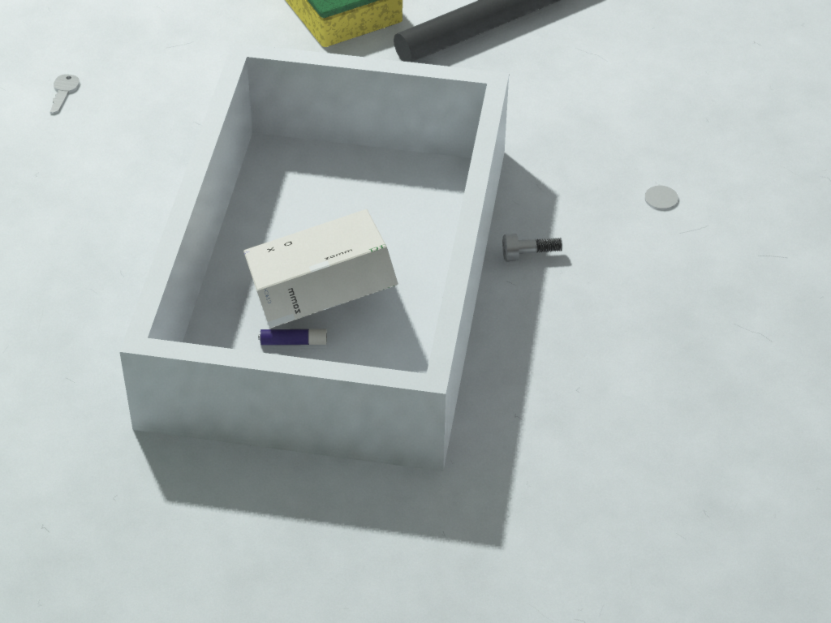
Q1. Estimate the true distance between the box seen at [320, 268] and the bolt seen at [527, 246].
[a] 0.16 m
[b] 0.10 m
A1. [a]

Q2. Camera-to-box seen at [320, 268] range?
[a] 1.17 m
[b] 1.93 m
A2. [a]

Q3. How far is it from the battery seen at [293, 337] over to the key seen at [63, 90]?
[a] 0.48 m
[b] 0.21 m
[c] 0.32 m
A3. [c]

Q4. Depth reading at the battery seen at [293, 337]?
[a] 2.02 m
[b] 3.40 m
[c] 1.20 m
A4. [c]

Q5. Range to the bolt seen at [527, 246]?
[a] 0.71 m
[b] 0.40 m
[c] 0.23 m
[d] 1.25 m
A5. [d]

